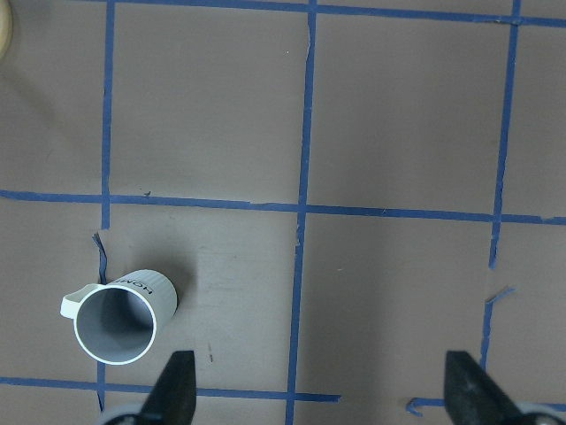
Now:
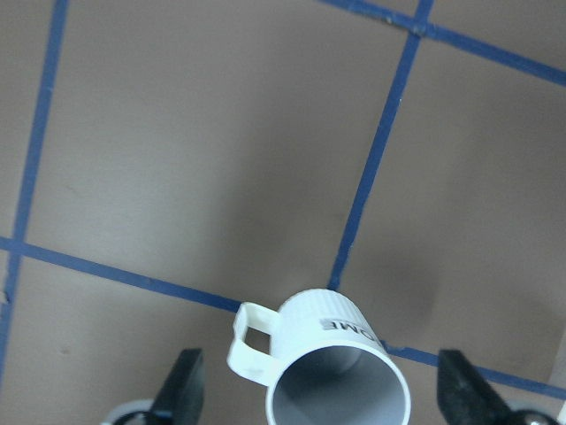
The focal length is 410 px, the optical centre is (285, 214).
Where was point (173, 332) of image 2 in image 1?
[408, 242]
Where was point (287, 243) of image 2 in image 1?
[467, 168]
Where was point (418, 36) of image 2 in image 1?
[517, 25]
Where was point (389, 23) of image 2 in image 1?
[498, 22]
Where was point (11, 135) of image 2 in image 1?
[291, 142]
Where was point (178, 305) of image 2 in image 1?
[408, 223]
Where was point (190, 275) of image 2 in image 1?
[412, 203]
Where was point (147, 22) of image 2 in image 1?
[359, 58]
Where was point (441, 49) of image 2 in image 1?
[532, 29]
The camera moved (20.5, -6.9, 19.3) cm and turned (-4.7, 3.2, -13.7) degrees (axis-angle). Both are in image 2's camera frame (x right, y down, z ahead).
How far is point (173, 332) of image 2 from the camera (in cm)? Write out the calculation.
Same point in image 1: (408, 242)
Lens distortion: small
With the camera's turn undone = (408, 242) rotated by (4.7, -3.2, 13.7) degrees = (377, 234)
Shift in x = 377 - 173 = 204 px
Pixels from centre = 377 - 285 = 92 px
Depth = (focal length × move right - pixels from centre × move ahead) / shift = (410 × 20.5 - 92 × 19.3) / 204 = (8405 - 1775.6) / 204 = 6629.4 / 204 = 32.5 cm
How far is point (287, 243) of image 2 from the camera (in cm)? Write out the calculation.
Same point in image 1: (467, 168)
Lens distortion: small
With the camera's turn undone = (467, 168) rotated by (4.7, -3.2, 13.7) degrees = (451, 177)
Shift in x = 451 - 287 = 164 px
Pixels from centre = 451 - 285 = 166 px
Depth = (focal length × move right - pixels from centre × move ahead) / shift = (410 × 20.5 - 166 × 19.3) / 164 = (8405 - 3203.8) / 164 = 5201.2 / 164 = 31.7 cm
